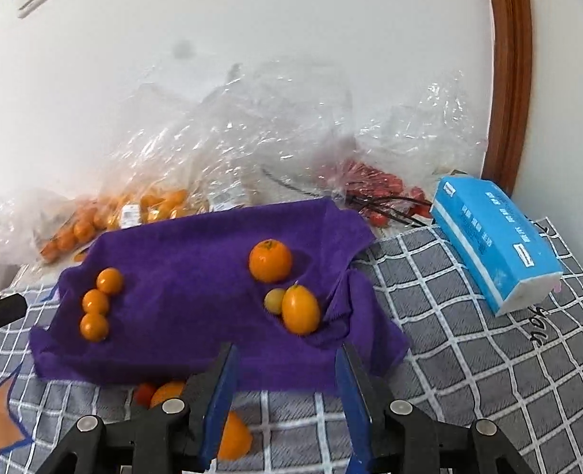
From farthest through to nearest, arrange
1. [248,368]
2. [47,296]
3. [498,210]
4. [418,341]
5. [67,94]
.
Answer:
[67,94] > [47,296] > [498,210] > [418,341] > [248,368]

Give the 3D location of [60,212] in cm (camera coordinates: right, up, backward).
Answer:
(-37.5, 5.5, -37.0)

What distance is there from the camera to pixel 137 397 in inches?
7.43

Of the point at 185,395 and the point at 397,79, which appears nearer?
the point at 185,395

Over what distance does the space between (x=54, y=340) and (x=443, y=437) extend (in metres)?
0.34

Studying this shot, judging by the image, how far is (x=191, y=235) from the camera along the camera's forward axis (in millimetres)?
357

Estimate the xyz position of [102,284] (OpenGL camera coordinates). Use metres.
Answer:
(-0.221, -0.048, -0.289)

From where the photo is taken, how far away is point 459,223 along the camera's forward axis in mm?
275

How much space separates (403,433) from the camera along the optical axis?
6.0cm

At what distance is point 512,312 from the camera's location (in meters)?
0.23

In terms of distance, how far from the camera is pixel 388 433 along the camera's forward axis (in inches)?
2.49

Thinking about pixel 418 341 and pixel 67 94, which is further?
pixel 67 94

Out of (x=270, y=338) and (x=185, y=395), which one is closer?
(x=185, y=395)

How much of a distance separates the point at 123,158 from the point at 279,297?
1.086 ft

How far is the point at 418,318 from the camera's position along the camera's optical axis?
24.3 cm

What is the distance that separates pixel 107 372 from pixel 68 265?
27.6cm

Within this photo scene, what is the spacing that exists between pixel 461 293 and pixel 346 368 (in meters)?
0.21

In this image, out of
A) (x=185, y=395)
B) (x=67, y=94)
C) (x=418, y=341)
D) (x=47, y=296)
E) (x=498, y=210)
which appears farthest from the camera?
(x=67, y=94)

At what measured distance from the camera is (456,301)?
0.777ft

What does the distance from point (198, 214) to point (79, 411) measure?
0.877 ft

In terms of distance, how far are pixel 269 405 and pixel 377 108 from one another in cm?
43.8

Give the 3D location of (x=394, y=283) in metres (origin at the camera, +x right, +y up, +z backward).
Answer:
(0.103, -0.044, -0.278)

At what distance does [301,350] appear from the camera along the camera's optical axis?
0.22 meters
